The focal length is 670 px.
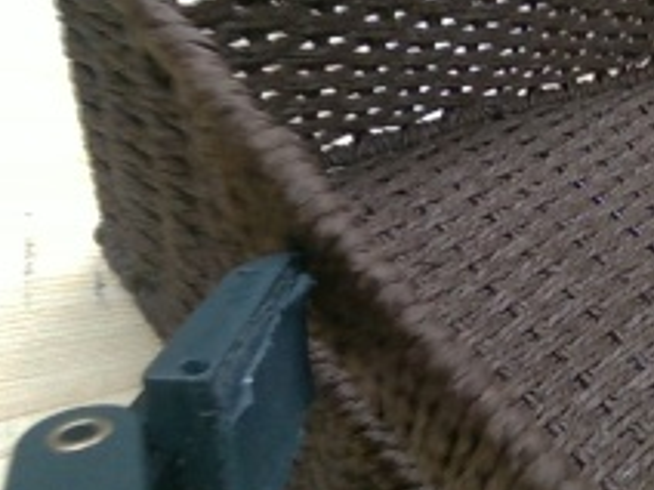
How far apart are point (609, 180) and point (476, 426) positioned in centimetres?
24.1

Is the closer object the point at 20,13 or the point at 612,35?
the point at 612,35

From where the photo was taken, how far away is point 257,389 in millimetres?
78

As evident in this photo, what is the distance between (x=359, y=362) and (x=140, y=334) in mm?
148

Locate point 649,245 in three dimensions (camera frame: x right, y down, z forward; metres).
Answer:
(0.134, 0.000, 0.261)

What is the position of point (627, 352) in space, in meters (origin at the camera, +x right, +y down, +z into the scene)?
(0.108, 0.039, 0.227)

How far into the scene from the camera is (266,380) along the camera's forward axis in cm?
8.1

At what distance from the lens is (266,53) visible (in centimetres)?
22.9

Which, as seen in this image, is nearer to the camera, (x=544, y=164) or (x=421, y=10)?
(x=421, y=10)

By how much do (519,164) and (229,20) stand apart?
0.450 feet

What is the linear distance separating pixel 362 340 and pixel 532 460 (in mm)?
29

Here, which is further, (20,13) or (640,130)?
(20,13)

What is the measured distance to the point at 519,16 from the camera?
0.276 meters

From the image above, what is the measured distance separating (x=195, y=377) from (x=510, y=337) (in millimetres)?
178

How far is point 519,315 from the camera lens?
0.770ft

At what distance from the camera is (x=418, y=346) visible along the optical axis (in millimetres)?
82

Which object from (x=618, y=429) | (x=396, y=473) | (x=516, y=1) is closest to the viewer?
(x=396, y=473)

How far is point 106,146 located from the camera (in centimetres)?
19.7

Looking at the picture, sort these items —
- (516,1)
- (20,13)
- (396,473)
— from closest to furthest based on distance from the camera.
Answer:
1. (396,473)
2. (516,1)
3. (20,13)

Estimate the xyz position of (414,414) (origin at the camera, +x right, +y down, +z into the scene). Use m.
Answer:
(0.012, 0.022, 0.086)

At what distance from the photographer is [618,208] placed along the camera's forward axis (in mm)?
274

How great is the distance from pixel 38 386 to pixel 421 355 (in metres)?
0.165

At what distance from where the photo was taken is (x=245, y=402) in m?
0.074
